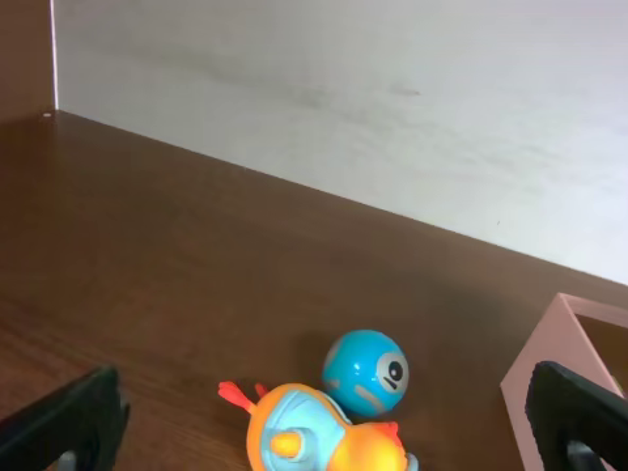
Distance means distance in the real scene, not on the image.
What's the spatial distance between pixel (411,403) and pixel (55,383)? 24.4 cm.
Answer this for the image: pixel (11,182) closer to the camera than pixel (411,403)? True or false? False.
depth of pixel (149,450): 24.9 cm.
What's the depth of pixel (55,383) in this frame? 27.3 cm.
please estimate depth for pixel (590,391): 7.4 cm.
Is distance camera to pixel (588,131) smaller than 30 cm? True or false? False.
